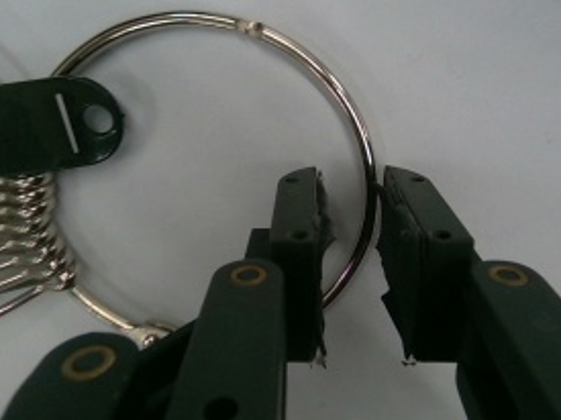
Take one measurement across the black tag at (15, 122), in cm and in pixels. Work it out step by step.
Actual span ≈ 2.2 cm
Opposite edges: (11, 84), (23, 177)
Span in pixels = √((23 − 11)² + (177 − 84)²) = 94 px
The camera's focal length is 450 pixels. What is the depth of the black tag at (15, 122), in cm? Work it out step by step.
Depth = focal length × actual span ÷ span in pixels = 450 × 2.2 ÷ 94 = 10.5 cm
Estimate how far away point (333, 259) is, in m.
0.12
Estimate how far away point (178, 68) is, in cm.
11.0
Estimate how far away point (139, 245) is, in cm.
11.7
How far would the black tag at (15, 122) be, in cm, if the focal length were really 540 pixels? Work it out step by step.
Depth = focal length × actual span ÷ span in pixels = 540 × 2.2 ÷ 94 = 12.6 cm
